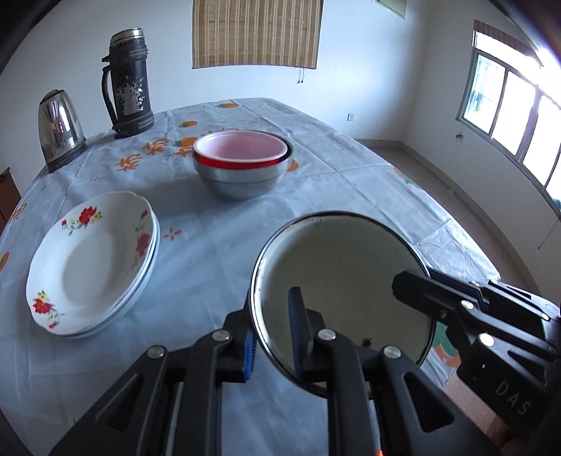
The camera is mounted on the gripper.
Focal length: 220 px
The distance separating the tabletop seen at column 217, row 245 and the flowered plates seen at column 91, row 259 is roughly 147 mm.
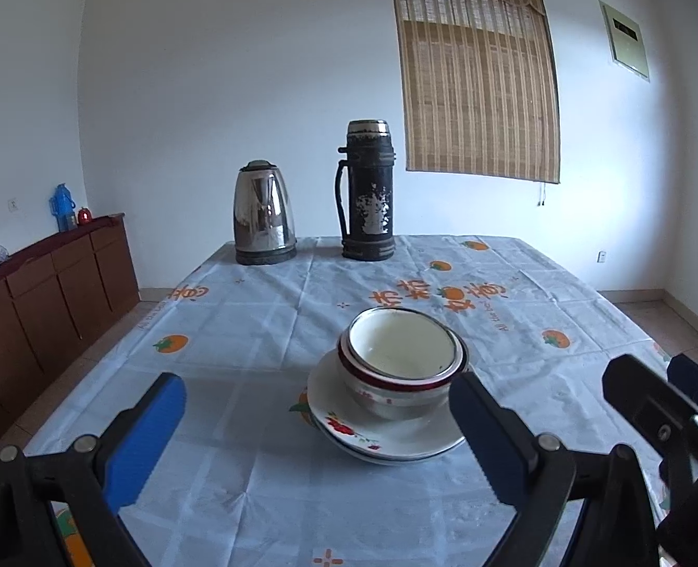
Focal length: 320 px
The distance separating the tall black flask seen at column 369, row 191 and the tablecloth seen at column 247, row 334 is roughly 423 mm.
